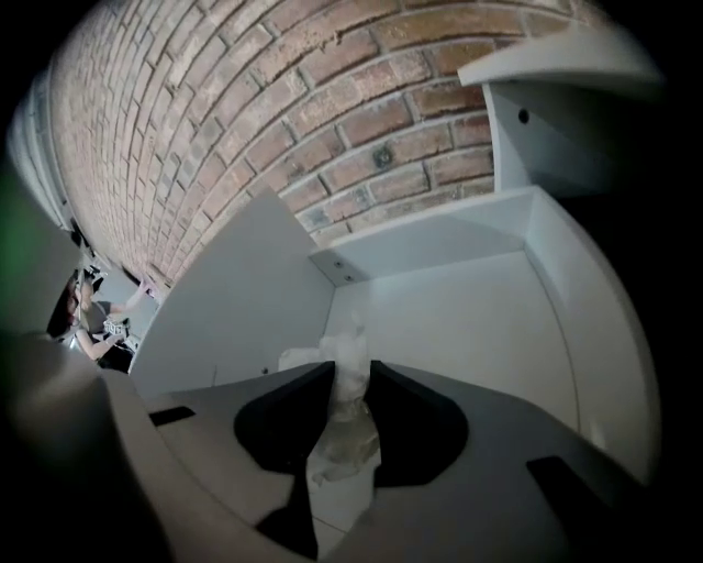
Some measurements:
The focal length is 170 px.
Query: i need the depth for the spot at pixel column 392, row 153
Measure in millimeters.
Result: ~238 millimeters
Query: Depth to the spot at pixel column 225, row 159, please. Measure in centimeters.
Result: ~26.2 centimeters
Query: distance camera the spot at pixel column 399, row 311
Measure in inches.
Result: ~8.0 inches
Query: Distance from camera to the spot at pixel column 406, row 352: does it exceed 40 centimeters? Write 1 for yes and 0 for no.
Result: 0
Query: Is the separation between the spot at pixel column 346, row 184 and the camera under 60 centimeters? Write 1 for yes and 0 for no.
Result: 1
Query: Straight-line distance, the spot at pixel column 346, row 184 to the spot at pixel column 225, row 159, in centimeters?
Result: ~27.8 centimeters
